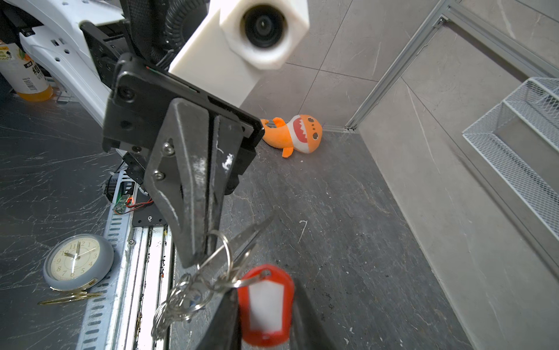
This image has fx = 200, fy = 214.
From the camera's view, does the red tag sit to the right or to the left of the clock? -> right
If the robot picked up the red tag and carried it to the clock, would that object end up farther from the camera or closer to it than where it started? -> farther
